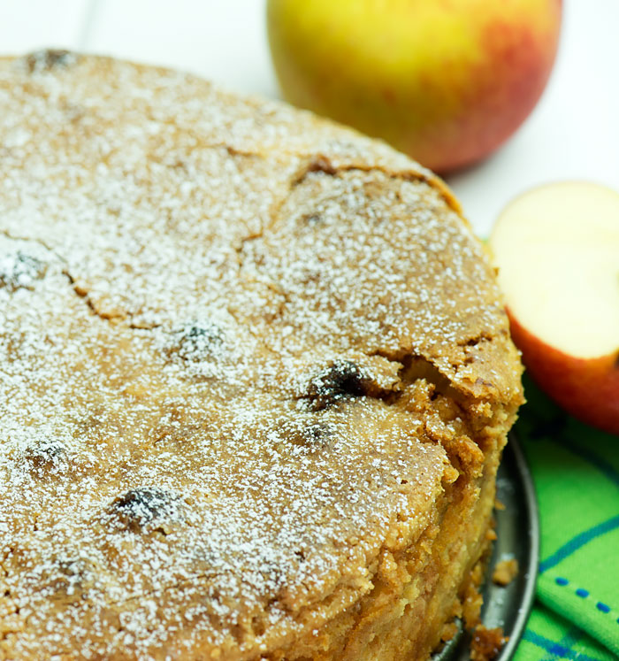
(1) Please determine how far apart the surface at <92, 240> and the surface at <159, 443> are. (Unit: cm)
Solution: 6.9 cm
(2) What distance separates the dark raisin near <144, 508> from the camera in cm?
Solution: 25.9 cm
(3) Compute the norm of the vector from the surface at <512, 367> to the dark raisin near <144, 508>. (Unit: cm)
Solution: 8.9 cm
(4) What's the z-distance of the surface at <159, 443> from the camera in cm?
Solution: 27.6 cm
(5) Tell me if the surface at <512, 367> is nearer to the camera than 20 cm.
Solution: no
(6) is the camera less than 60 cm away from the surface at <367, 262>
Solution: yes
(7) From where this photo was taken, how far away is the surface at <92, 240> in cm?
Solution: 32.3 cm
